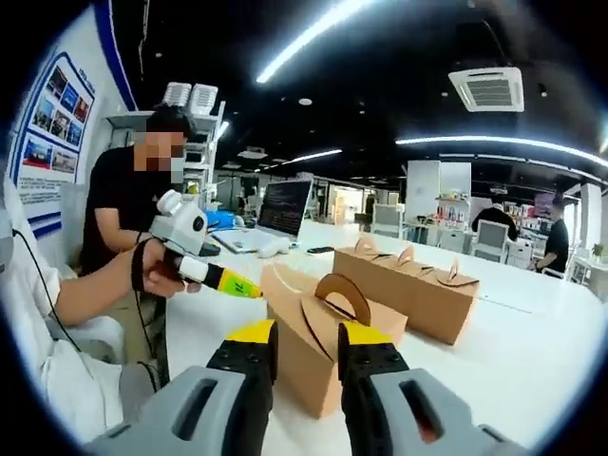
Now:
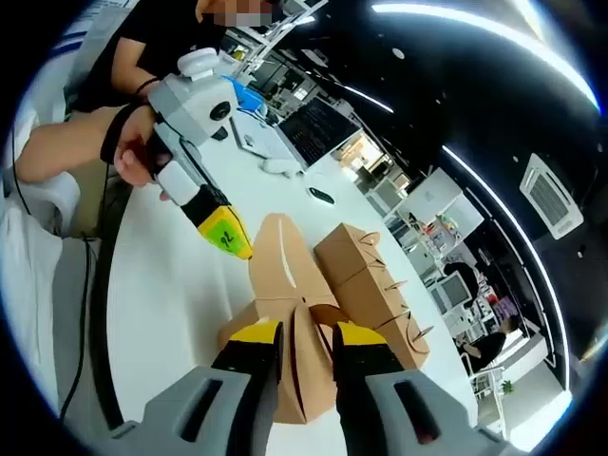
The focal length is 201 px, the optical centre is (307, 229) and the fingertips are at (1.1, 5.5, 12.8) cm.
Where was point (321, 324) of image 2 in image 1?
[329, 296]
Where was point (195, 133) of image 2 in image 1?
[191, 244]
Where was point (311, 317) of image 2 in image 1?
[317, 298]
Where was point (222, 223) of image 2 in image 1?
[232, 279]
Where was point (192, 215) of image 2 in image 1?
[212, 284]
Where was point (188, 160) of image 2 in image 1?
[194, 256]
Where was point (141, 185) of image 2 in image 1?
[171, 295]
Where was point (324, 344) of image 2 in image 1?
[341, 312]
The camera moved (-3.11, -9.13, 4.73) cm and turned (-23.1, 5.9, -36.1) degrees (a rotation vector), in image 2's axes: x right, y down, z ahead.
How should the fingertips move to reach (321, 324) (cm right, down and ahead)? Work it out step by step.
In image 1: (329, 296)
Lens distortion: small
With the camera's turn undone = (329, 296) rotated by (23.1, -5.9, 36.1) degrees = (291, 211)
Disparity in y = 211 - 324 = -113 px
Pixels from centre = 211 - 229 = -18 px
Depth = (focal length * move down - pixels from centre * move ahead) / disparity = (201 * (-9.13) - (-18) * 4.73) / (-113) = (-1835.13 - (-85.14)) / (-113) = -1749.99 / (-113) = 15.5 cm
Right of the camera: about 1.2 cm
Down from the camera: about 8.0 cm
Offset = (right, down, depth) - fingertips = (1.2, 8.0, 15.5) - (1.1, 5.5, 12.8) = (0.1, 2.5, 2.7) cm
Between the fingers? no
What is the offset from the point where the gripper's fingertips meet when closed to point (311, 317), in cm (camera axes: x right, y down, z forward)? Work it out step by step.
In image 1: (317, 298)
Lens distortion: small
With the camera's turn undone = (317, 298) rotated by (23.1, -5.9, 36.1) degrees = (281, 206)
Disparity in y = 206 - 317 = -111 px
Pixels from centre = 206 - 229 = -23 px
Depth = (focal length * move down - pixels from centre * move ahead) / disparity = (201 * (-9.13) - (-23) * 4.73) / (-111) = (-1835.13 - (-108.79)) / (-111) = -1726.34 / (-111) = 15.6 cm
Right of the camera: about 0.3 cm
Down from the camera: about 7.3 cm
Offset = (right, down, depth) - fingertips = (0.3, 7.3, 15.6) - (1.1, 5.5, 12.8) = (-0.8, 1.8, 2.8) cm
Between the fingers? no
